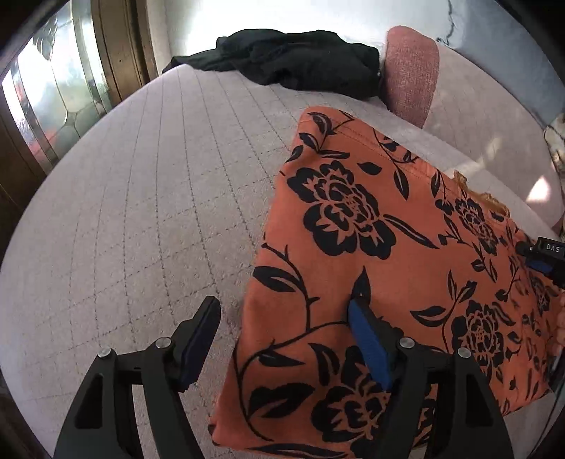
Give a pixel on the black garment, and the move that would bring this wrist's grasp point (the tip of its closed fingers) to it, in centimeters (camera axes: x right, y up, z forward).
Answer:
(299, 57), offset (2.9, 32.2, 11.3)

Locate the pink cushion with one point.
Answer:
[410, 70]

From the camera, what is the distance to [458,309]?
113 mm

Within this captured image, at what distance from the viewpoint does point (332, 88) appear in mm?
278

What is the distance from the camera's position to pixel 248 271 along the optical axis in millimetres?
145

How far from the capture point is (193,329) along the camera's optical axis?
82 mm

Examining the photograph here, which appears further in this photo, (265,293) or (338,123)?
(338,123)

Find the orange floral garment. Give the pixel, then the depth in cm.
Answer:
(388, 264), 12.4 cm

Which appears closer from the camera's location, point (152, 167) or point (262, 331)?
point (262, 331)

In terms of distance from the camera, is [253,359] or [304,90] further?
[304,90]

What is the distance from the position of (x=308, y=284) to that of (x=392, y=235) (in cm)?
7.2

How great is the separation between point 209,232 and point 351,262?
0.339 feet

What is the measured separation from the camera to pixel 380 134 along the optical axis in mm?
183

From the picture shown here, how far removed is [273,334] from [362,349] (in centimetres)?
4.3

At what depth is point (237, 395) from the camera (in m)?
0.079

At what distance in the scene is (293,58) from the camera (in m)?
0.245

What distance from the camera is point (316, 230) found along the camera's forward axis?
0.411ft

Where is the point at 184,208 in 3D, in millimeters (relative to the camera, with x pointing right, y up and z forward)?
(-81, 29, 168)

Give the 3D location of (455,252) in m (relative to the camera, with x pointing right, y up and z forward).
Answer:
(0.146, -0.008, 0.139)

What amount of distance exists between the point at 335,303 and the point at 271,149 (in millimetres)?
170

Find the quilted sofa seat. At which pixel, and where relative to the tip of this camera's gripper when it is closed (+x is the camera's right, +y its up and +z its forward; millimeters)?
[142,212], offset (-124, 62, 33)
